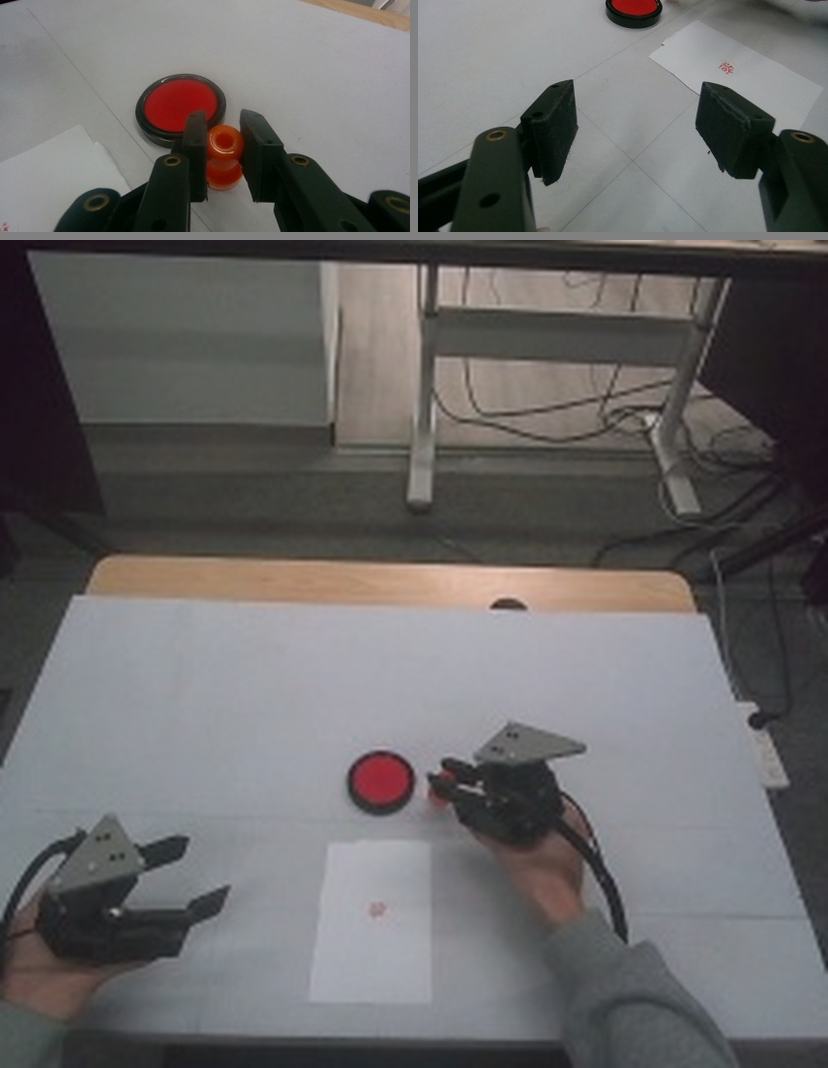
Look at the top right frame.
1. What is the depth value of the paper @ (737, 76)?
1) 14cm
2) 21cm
2
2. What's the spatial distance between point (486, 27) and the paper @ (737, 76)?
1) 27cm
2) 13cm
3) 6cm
1
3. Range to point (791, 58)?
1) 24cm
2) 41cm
1
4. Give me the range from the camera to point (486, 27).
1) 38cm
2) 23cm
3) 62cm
2
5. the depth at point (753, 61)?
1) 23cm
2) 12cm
1
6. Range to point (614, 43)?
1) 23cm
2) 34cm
1
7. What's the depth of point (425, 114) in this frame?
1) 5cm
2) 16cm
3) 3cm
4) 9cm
2
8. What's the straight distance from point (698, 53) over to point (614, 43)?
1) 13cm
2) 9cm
2
